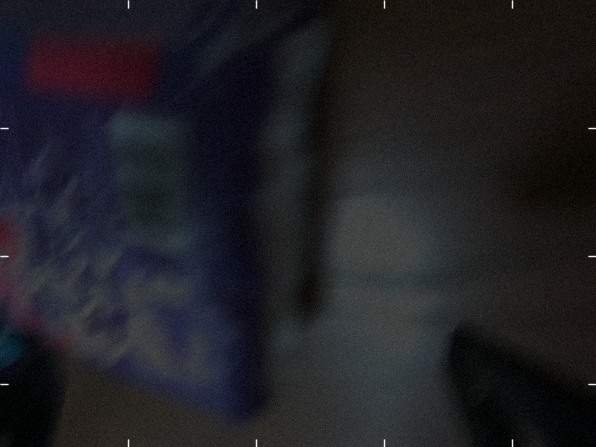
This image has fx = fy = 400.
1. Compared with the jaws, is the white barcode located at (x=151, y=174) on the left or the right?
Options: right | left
left
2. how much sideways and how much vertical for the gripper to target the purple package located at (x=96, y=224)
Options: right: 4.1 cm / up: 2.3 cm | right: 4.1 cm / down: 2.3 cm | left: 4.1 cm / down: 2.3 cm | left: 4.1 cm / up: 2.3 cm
left: 4.1 cm / up: 2.3 cm
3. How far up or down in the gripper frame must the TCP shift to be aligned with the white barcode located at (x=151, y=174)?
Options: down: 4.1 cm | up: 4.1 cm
up: 4.1 cm
